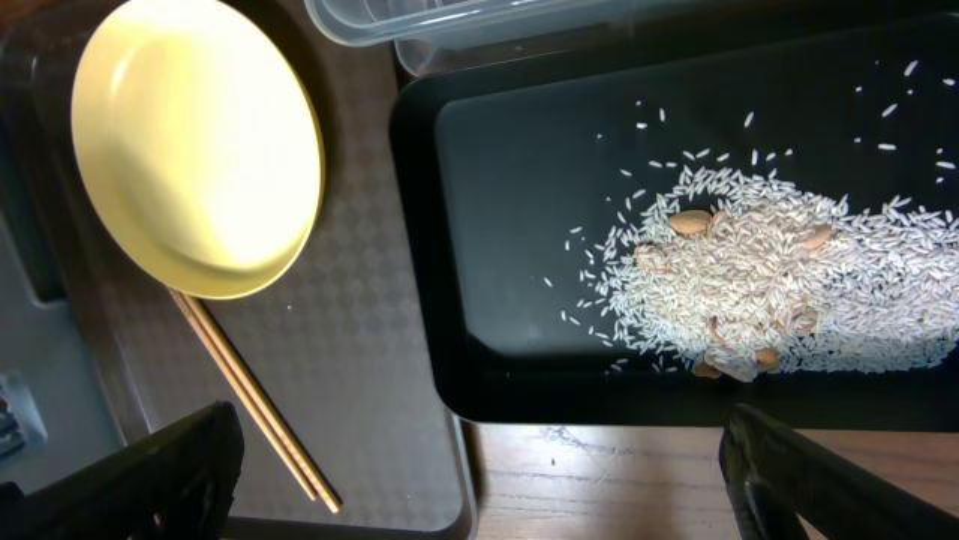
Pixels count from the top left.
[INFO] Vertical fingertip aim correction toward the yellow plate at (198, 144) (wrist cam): Up
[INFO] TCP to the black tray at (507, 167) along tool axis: 198 mm
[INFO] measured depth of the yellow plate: 316 mm
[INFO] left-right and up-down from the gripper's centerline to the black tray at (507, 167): Right by 16 mm, then up by 10 mm
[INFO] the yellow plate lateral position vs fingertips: Left by 183 mm
